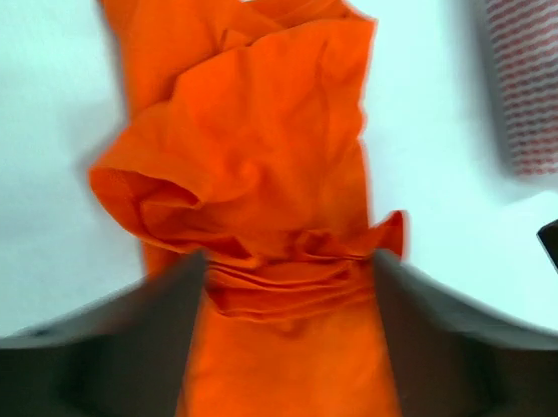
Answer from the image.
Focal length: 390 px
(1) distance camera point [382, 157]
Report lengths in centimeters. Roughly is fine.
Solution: Approximately 35 centimeters.
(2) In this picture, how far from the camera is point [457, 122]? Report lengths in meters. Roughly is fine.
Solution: Approximately 0.41 meters.
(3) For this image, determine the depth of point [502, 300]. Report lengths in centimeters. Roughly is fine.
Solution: Approximately 44 centimeters.
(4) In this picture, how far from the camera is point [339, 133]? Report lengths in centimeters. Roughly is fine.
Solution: Approximately 29 centimeters.
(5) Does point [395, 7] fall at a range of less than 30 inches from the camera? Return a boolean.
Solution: True
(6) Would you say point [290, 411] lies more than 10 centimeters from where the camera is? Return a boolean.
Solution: True
